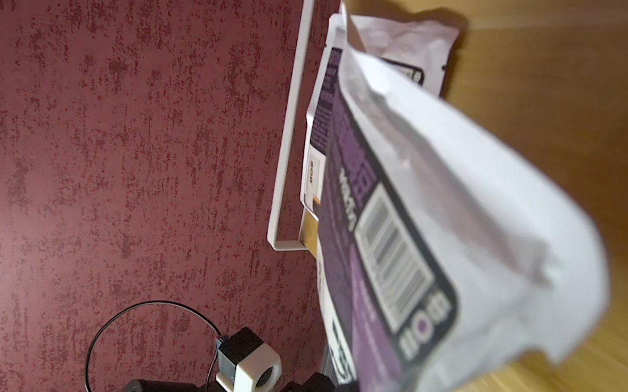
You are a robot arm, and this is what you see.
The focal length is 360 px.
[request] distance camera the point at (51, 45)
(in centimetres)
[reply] about 56.7 cm
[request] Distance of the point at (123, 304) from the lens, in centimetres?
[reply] about 70.4 cm
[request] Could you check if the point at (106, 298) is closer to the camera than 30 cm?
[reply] no
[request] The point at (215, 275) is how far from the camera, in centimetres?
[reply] about 76.1 cm
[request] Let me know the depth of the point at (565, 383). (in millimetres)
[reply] about 96 mm
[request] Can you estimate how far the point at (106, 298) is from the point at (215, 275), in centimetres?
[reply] about 18.4 cm
